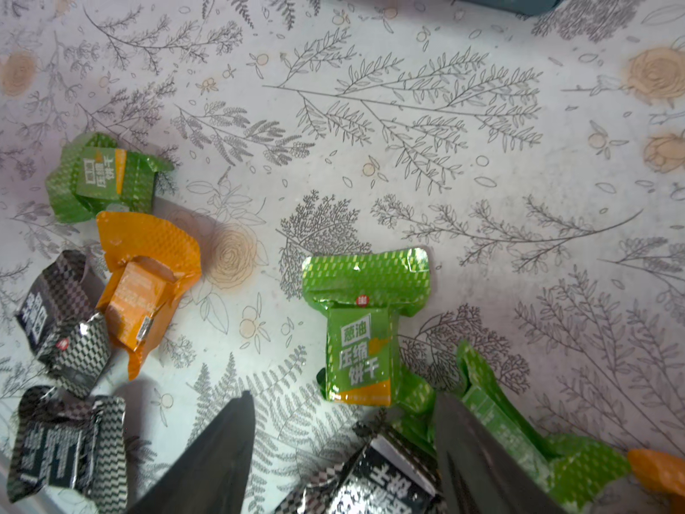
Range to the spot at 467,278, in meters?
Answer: 0.15 meters
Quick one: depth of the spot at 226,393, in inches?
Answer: 7 inches
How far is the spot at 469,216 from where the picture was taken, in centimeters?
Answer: 16 centimeters
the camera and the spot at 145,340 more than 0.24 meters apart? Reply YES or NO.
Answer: NO
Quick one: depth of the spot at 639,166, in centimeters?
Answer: 14 centimeters
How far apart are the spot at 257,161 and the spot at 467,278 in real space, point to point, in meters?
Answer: 0.14 meters
